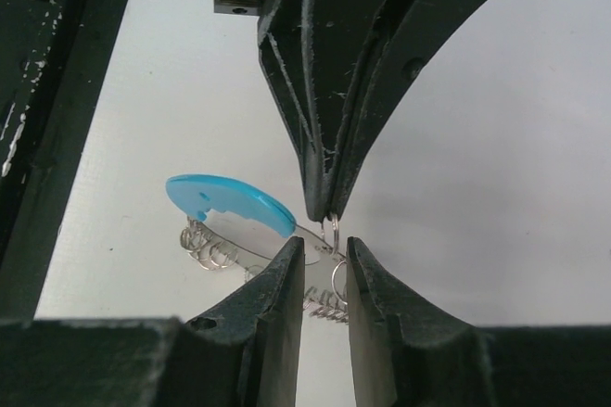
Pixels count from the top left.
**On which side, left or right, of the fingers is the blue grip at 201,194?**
I'd say left.

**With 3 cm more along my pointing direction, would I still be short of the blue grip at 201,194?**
yes

